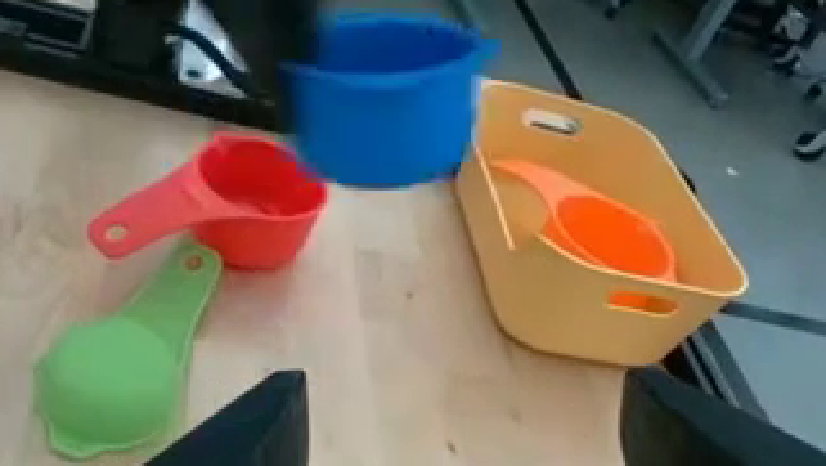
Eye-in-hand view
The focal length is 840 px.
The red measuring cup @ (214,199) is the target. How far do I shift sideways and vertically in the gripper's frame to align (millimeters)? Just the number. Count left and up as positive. [96, -64]
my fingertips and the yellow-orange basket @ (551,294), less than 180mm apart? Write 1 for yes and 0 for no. 0
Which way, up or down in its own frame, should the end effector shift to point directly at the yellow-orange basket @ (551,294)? down
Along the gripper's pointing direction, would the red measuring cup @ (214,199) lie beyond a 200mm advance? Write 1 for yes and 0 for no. 1
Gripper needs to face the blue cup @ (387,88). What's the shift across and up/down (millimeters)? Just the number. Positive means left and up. [9, 13]
